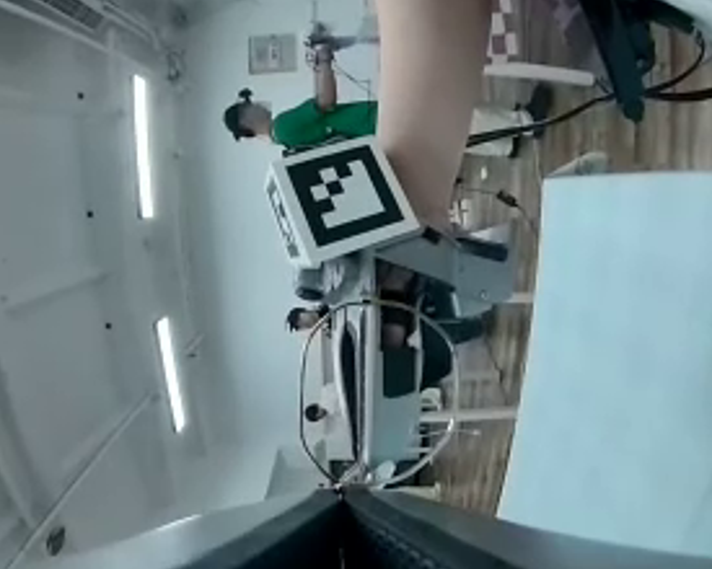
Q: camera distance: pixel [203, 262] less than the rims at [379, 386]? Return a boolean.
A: False
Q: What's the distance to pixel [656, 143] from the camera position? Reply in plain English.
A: Around 1.24 metres.
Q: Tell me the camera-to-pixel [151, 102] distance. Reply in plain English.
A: Roughly 3.86 metres.
